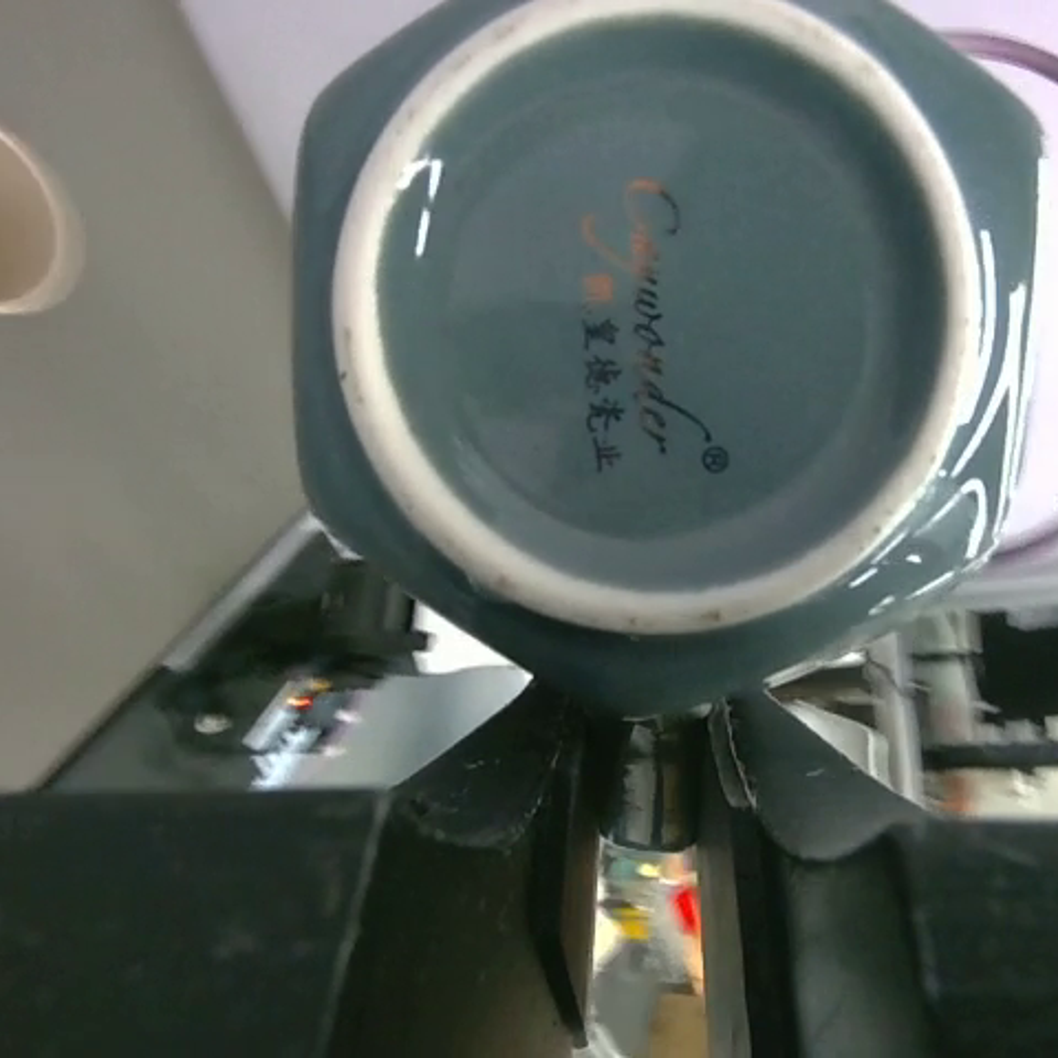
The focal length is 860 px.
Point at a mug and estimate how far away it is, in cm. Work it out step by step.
Location: (666, 274)
Endpoints: (296, 359), (1026, 359)
Size in pixels = 1026 - 296 = 730 px
Actual size ≈ 7.3 cm
Distance from the camera = focal length * actual size / size in pixels = 860 * 7.3 / 730 = 8.6 cm
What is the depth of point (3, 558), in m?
0.481
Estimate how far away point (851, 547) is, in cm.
8.5
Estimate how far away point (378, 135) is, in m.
0.083
